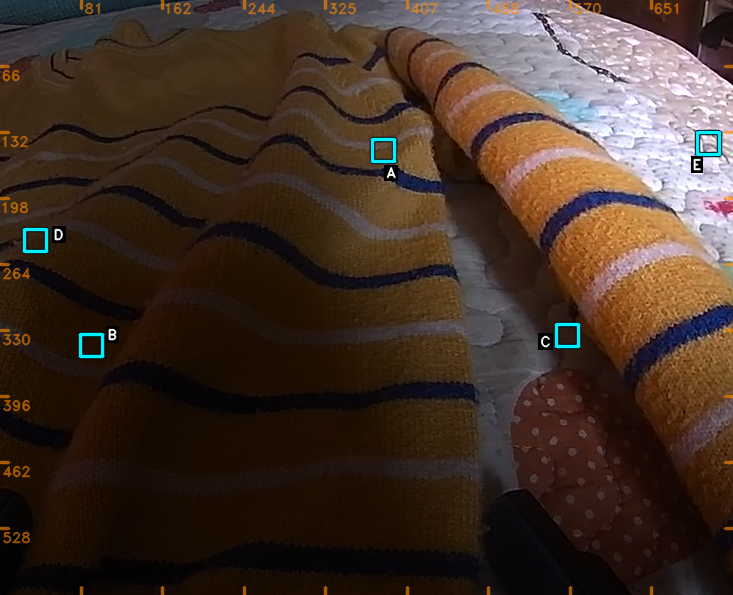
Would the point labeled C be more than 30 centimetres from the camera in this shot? nope
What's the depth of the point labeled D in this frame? approx. 13.6 centimetres
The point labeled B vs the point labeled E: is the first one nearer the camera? yep
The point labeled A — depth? approx. 18.0 centimetres
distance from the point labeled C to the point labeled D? approx. 15.4 centimetres
